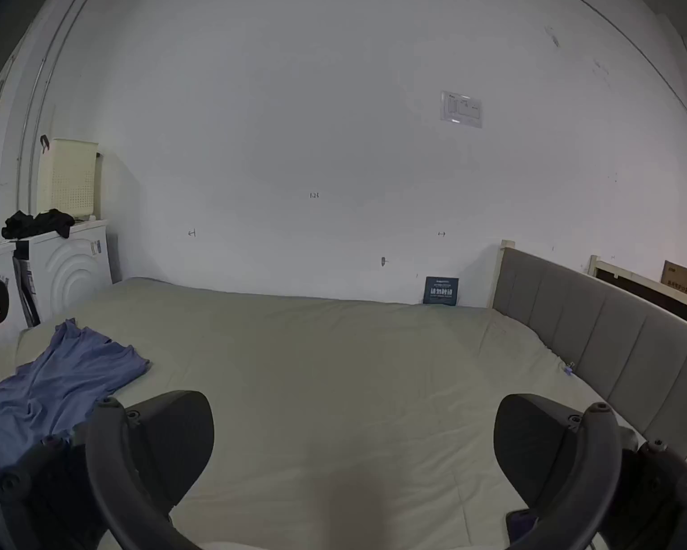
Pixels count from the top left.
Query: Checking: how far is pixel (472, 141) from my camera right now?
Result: I'd estimate 39.7 inches.
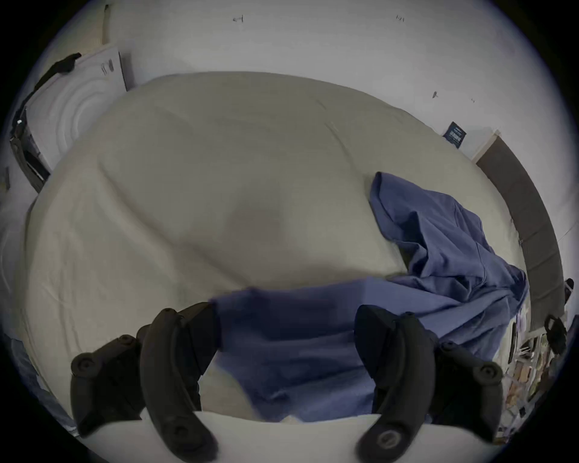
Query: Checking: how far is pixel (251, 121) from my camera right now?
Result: I'd estimate 9.2 inches.
